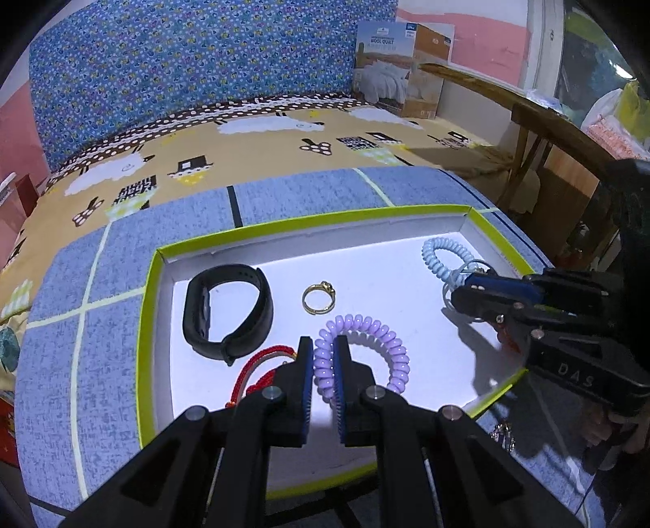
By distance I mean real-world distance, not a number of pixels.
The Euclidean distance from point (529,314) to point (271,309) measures fifteen centimetres.
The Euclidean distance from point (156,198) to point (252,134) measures thirty-nine centimetres.
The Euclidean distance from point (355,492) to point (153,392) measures eleven centimetres.
